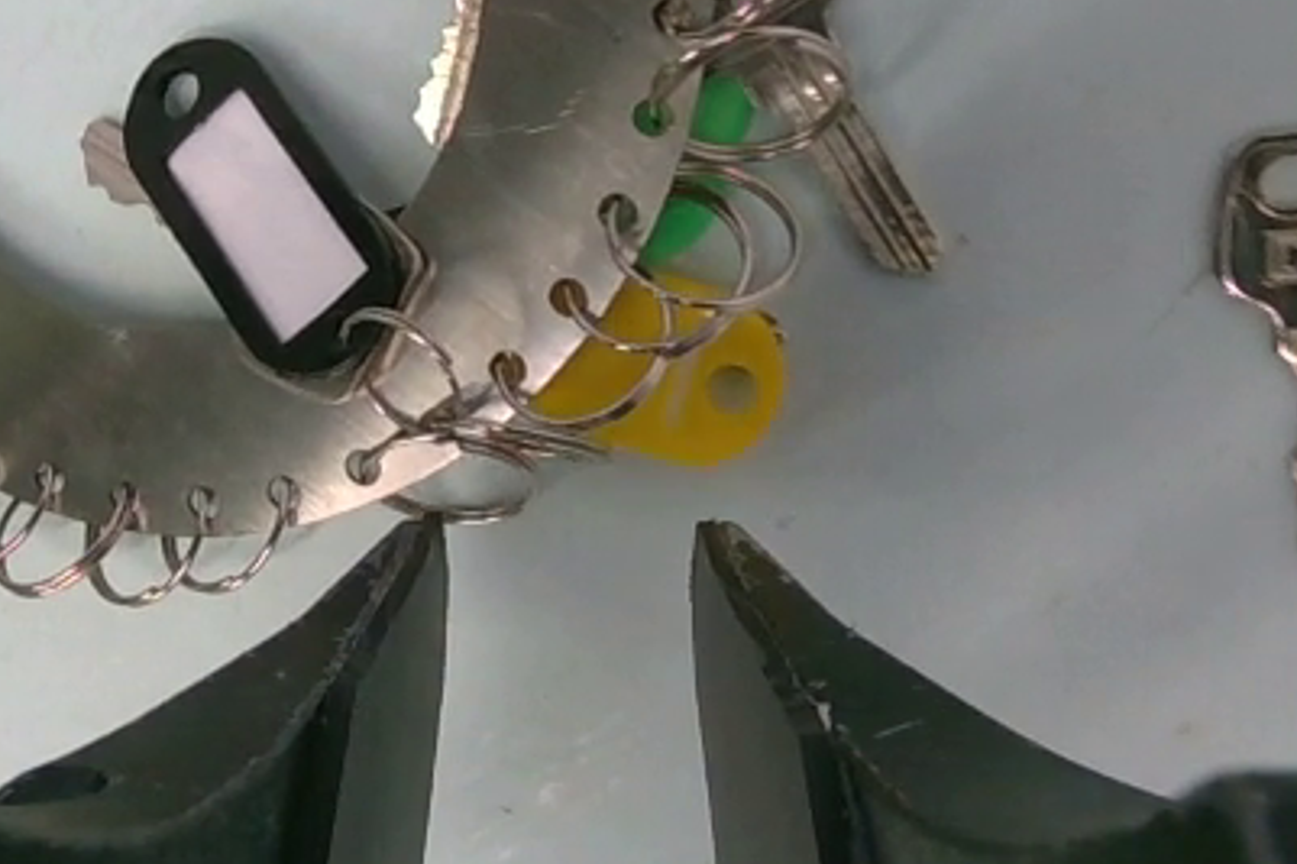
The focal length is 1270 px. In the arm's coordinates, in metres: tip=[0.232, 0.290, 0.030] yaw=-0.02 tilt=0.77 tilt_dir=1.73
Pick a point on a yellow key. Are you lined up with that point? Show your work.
Yellow key: at (709, 412)
Spot straight below the gripper: (592, 513)
Offset right in the image ≈ 0.016 m
Offset up in the image ≈ 0.014 m
Image right, in the arm's axes = (cos(yaw), sin(yaw)) = (cos(-0.02), sin(-0.02)) = (1.000, -0.020)
Image up, in the arm's axes = (-sin(yaw), cos(yaw)) = (0.020, 1.000)
Move = offset right * image right + offset up * image up = 0.016 * (1.000, -0.020) + 0.014 * (0.020, 1.000) = (0.016, 0.014) m
Goal = tip + move = (0.232, 0.290) + (0.016, 0.014) = (0.248, 0.304) m
Length of the move = sqrt(0.016^2 + 0.014^2) = 0.021 m
Lined up (within 0.02 m)? 0.021 >= 0.02, so no
